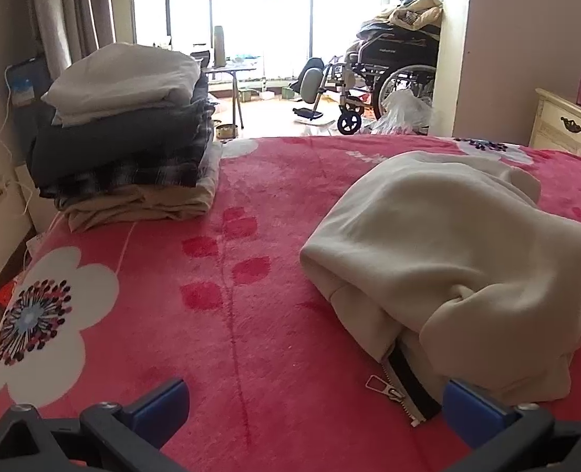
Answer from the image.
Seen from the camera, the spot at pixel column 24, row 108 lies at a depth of 120.1 cm.
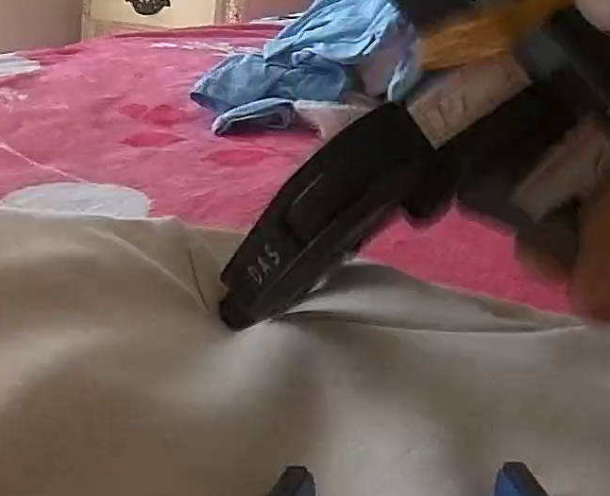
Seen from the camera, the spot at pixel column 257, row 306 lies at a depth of 20.3 cm.
